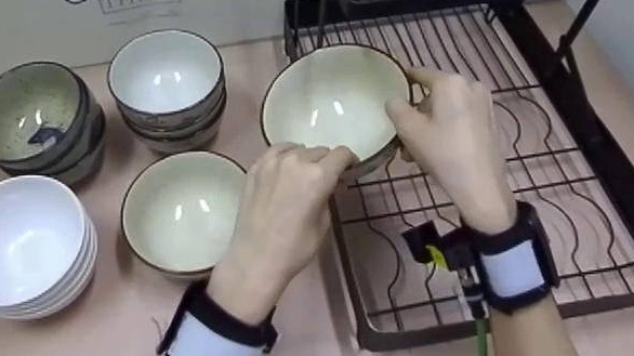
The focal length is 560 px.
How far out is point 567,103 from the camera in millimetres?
620

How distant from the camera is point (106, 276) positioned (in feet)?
1.791

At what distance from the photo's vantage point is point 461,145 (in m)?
0.390

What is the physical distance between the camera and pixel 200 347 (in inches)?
14.91

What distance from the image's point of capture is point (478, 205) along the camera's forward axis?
0.382 meters

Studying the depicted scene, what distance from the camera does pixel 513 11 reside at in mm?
690

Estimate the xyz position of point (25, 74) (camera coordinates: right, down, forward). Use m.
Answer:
(-0.300, -0.106, 0.550)

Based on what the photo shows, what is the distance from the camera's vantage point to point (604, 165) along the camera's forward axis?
0.593 metres

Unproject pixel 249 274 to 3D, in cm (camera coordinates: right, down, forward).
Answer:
(-4.5, 6.3, 38.2)

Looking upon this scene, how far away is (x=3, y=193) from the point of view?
0.476 meters

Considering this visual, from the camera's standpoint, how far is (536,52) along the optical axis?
0.659m

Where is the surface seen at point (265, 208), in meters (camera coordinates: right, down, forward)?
(-0.036, 0.021, 0.391)
